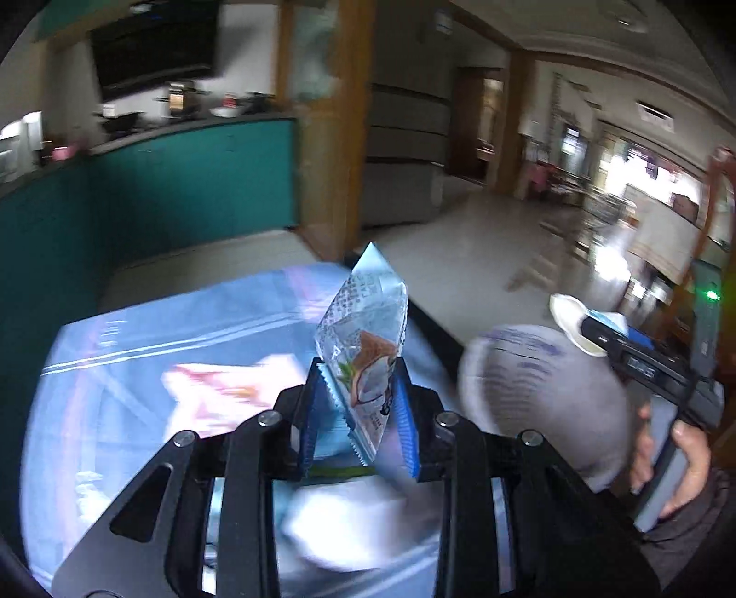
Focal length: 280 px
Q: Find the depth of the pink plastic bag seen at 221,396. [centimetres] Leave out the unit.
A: 20.2
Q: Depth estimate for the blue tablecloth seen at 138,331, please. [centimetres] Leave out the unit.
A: 30.4
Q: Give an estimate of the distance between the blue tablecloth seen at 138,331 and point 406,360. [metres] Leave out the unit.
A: 0.357
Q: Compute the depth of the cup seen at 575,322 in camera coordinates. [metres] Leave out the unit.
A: 0.205
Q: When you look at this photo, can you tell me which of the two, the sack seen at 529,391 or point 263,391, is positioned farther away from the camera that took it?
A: sack seen at 529,391
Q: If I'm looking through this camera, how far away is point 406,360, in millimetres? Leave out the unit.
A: 301
